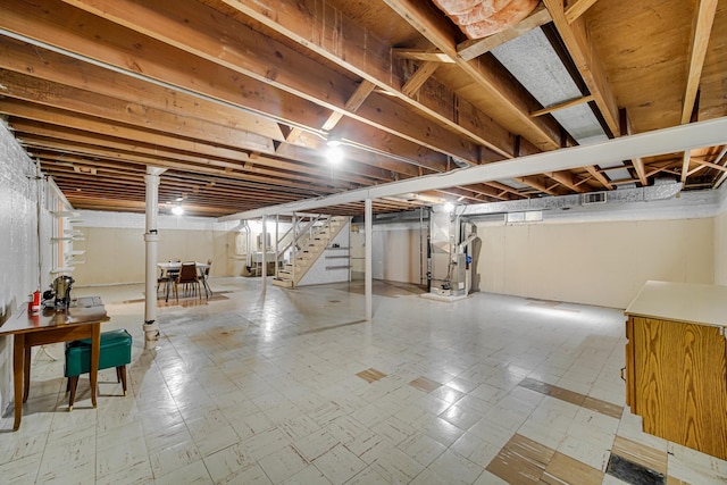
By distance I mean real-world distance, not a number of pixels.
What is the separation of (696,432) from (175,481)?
9.10 feet

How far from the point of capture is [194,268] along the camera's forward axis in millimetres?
6402

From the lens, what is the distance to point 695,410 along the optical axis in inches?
60.3

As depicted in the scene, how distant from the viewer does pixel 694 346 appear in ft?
4.94

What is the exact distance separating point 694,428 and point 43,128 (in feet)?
16.7

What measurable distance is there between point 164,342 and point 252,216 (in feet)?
17.8

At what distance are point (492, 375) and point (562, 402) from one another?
0.62 metres

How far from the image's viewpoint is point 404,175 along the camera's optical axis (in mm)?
4465

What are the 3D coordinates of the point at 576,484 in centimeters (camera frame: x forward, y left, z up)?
(164, -117, -133)

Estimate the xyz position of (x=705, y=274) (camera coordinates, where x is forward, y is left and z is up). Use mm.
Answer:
(5070, -5849, -543)

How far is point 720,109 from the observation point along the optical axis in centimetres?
216

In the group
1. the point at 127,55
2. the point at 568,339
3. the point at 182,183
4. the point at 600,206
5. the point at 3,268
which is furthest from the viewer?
the point at 600,206

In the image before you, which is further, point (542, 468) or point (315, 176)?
point (315, 176)

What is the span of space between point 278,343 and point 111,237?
849cm

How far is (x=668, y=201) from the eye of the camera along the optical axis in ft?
17.5

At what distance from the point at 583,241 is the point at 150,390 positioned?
7.64 metres

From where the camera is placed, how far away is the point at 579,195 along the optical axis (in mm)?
5309

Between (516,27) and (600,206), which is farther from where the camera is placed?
(600,206)

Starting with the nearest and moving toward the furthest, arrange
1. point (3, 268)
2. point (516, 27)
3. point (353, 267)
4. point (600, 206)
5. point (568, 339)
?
point (516, 27)
point (3, 268)
point (568, 339)
point (600, 206)
point (353, 267)

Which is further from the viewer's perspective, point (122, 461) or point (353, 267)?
point (353, 267)

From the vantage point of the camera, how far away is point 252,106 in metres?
2.12

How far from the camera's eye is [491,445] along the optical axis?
1951 mm

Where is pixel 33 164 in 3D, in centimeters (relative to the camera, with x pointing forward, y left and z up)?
(346, 385, 91)
